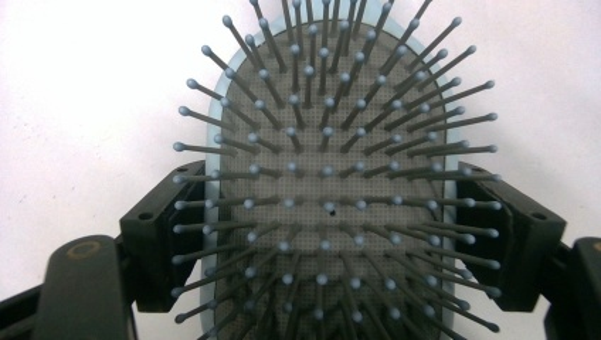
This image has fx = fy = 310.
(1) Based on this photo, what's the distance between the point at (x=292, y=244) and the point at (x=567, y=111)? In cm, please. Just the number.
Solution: 11.3
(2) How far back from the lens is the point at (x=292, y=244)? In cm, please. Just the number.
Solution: 7.7
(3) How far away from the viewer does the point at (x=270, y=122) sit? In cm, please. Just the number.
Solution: 8.0
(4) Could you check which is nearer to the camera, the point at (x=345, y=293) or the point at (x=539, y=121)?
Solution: point at (x=345, y=293)
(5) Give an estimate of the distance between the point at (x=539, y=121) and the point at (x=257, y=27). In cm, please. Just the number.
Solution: 11.0
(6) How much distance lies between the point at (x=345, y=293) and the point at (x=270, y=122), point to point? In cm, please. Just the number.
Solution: 4.6
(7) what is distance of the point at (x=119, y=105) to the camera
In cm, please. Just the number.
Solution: 11.7
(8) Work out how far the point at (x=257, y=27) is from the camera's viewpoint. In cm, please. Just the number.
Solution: 11.6
